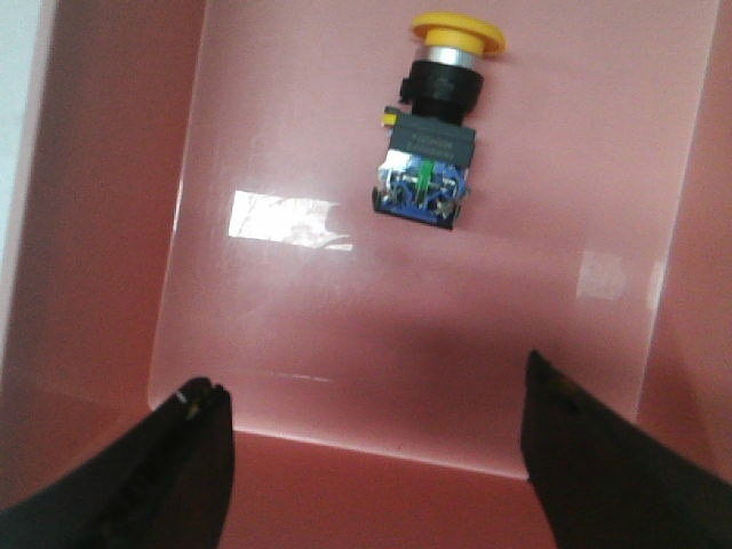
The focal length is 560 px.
how far till the fingertips are even with the button at (436, 126) -> 12.5 cm
The button at (436, 126) is to the right of the end effector, true? -> yes
In the gripper's own coordinates, how far up or down is the button at (436, 126) from its approach axis? -> 4.3 cm up
